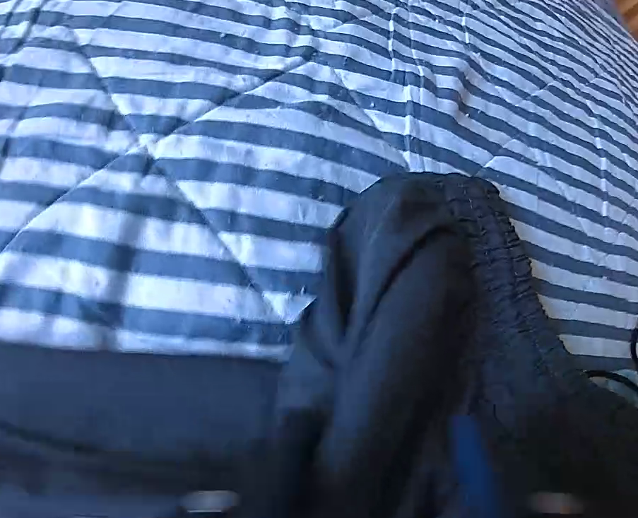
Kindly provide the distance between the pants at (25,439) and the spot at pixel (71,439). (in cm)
Going straight from the pants at (25,439) to the spot at pixel (71,439) covers 2.1 cm.
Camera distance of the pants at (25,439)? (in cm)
Along the camera's viewing axis, the pants at (25,439) is 13.0 cm out.
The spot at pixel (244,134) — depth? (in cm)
Seen from the camera, the spot at pixel (244,134) lies at a depth of 20.1 cm.
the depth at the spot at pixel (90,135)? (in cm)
From the lens, the spot at pixel (90,135) is about 17.8 cm away.
